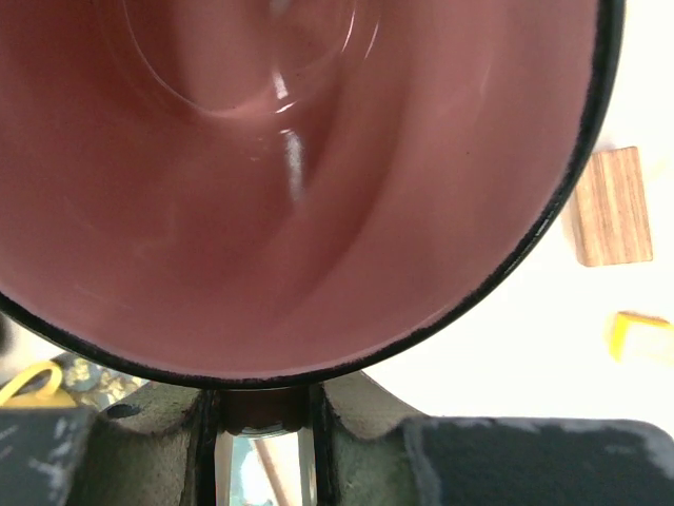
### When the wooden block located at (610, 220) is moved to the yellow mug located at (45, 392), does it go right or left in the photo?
left

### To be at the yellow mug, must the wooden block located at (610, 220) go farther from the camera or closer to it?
farther

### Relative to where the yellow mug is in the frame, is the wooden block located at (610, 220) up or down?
up

